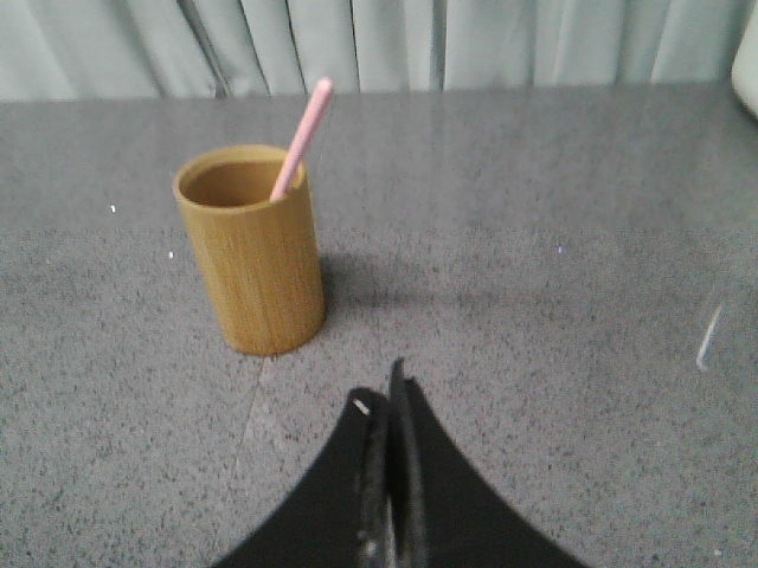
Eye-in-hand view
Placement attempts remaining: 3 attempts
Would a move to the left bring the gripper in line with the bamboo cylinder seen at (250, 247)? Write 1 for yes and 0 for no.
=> 1
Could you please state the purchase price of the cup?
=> The price of the cup cannot be determined from the photograph.
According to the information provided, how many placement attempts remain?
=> There are 3 placement attempts remaining.
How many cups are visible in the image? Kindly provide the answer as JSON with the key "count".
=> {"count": 1}
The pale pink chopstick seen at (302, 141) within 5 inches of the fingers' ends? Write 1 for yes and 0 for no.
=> 0
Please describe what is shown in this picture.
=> The picture shows a yellowish-brown cup holding a pink stick on a speckled grey surface, with dark gripper fingers in the foreground and a pale, vertically ridged backdrop behind.
